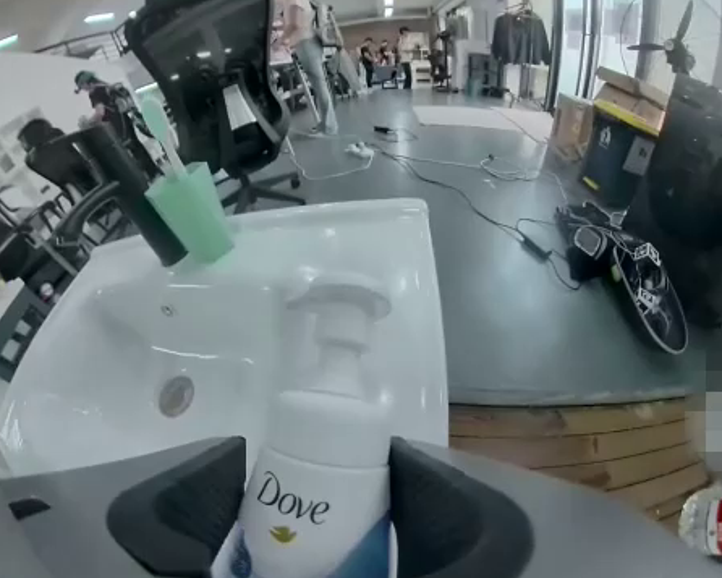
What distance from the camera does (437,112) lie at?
111.11 inches

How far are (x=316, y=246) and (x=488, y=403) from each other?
697mm

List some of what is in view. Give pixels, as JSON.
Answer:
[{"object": "white Dove pump bottle", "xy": [305, 564]}]

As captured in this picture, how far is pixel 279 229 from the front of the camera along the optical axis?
11.13 inches

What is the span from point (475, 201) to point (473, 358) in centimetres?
93.3

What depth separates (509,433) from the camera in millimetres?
614

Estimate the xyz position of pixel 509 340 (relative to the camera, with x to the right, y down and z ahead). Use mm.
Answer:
(479, 153, 741)

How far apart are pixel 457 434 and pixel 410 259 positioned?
63.6 cm

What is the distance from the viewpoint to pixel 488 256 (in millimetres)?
1006

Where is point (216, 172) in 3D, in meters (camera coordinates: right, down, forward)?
(-0.604, -0.528, 0.914)

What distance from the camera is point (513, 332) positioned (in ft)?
2.487

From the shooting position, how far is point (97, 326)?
248 mm

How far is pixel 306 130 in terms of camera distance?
241.9 cm

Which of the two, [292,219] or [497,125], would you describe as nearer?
[292,219]

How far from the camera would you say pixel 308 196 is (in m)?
1.457

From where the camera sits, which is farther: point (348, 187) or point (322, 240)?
point (348, 187)

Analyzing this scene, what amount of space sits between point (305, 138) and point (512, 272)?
2.399 meters

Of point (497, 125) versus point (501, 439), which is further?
point (497, 125)
